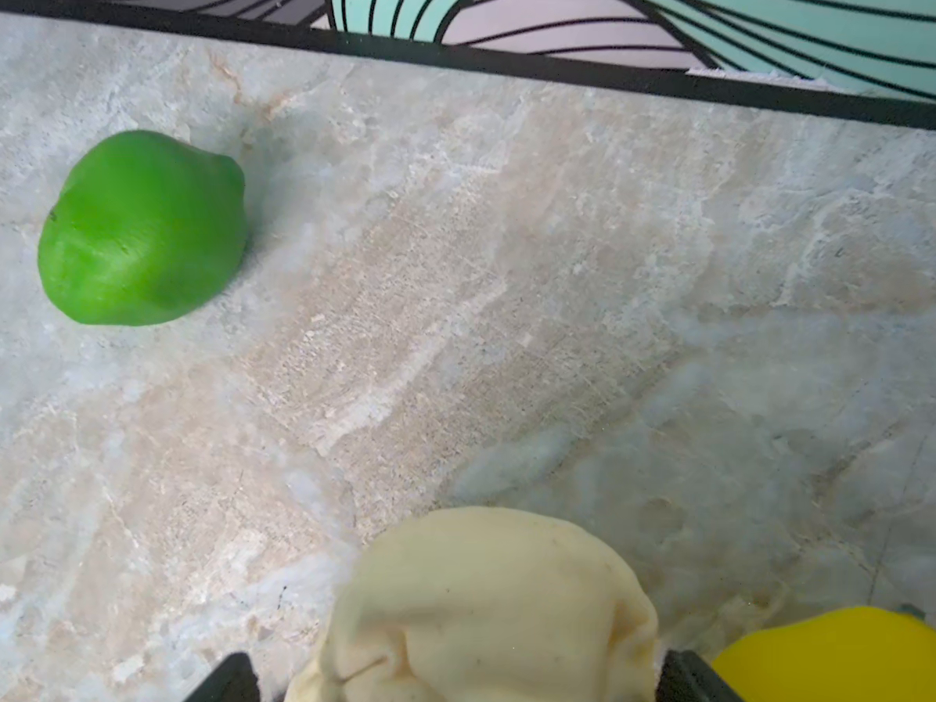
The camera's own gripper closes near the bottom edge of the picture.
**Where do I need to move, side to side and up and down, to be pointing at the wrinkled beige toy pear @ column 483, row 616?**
Depth aside, aligning with the wrinkled beige toy pear @ column 483, row 616 needs a move of 0.5cm right and 1.2cm up.

